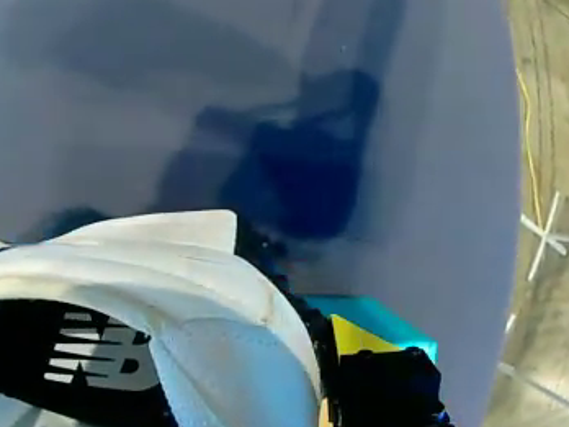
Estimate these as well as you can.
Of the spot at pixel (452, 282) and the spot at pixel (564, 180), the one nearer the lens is the spot at pixel (452, 282).
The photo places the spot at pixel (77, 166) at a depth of thirty-three centimetres.
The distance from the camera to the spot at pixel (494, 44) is forty centimetres.
